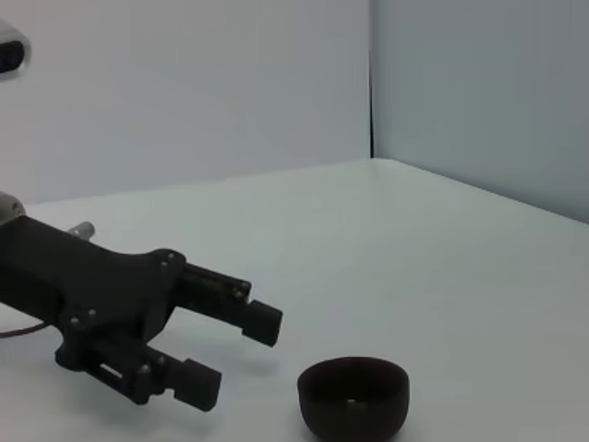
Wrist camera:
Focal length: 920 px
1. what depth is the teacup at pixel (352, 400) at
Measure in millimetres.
It's 429 mm away.
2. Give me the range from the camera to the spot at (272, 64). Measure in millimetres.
Roughly 900 mm.
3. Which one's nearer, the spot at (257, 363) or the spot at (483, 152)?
Closer: the spot at (257, 363)
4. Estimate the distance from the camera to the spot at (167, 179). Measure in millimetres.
About 887 mm.
